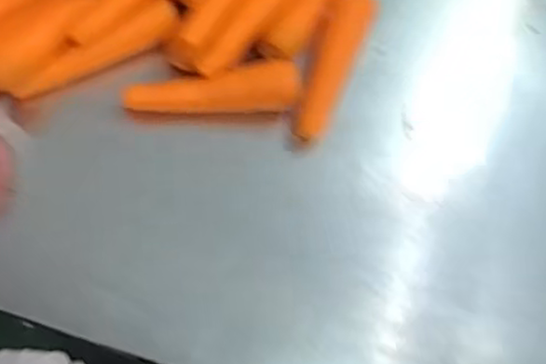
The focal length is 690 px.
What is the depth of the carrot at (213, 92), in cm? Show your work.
Edge pixels: (123, 95), (301, 85)
Actual span ≈ 16.5 cm
Span in pixels = √((301 - 123)² + (95 - 85)²) = 178 px
Distance from the camera = focal length × actual span / span in pixels = 690 × 16.5 / 178 = 64.0 cm
